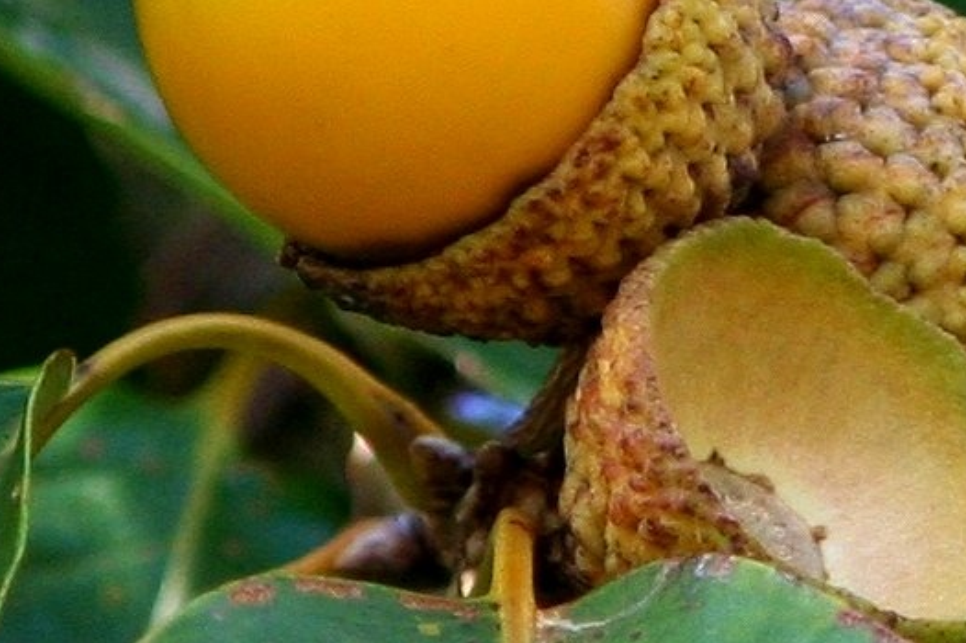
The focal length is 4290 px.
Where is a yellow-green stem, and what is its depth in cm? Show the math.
Location: (276, 348)
Edges: (94, 353), (439, 428)
Size in pixels = √((439 − 94)² + (428 − 353)²) = 353 px
True size ≈ 1.4 cm
Depth = focal length × true size ÷ size in pixels = 4290 × 1.4 ÷ 353 = 17.0 cm
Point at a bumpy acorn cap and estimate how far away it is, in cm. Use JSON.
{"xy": [619, 155], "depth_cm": 16.1}
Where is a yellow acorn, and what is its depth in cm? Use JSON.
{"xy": [452, 39], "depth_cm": 15.7}
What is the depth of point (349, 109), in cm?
15.7
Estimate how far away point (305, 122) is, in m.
0.157
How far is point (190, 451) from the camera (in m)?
0.228
